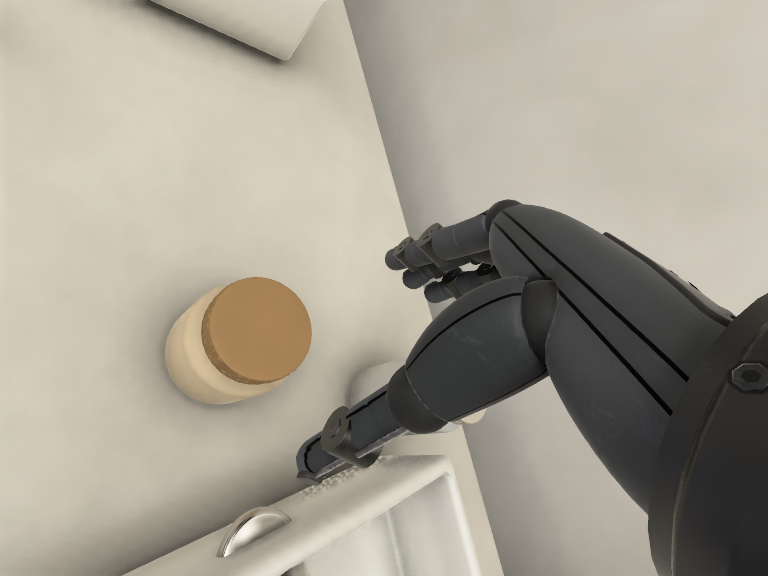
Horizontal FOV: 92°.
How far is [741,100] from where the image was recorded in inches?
14.90

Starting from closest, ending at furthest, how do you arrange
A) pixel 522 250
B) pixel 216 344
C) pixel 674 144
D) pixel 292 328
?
pixel 522 250 → pixel 216 344 → pixel 292 328 → pixel 674 144

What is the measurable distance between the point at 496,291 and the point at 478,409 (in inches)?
1.14

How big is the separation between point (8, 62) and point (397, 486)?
44.5 centimetres

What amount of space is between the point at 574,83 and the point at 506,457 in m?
0.55

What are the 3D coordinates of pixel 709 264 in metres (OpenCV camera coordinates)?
(0.354, -0.026, 0.399)

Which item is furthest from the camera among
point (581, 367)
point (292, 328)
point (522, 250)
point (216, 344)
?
point (292, 328)

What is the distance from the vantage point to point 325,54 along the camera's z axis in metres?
0.57

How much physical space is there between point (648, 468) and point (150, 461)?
0.31 m

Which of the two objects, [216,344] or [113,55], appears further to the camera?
[113,55]

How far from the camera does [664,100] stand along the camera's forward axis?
423 mm

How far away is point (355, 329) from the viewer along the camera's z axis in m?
0.43

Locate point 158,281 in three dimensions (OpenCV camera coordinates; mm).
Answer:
(-190, -5, 309)

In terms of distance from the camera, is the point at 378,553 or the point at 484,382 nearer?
the point at 484,382

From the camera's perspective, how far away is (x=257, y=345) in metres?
0.25

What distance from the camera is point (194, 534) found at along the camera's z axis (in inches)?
10.63

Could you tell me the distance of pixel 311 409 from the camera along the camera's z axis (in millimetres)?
364

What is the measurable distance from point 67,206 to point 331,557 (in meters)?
0.35

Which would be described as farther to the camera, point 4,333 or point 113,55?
point 113,55

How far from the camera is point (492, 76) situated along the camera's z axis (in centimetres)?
57.5

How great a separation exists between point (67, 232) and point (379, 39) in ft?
2.30

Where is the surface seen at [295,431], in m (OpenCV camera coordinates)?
(-0.083, 0.135, 0.346)

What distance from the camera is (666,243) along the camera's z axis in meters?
0.42
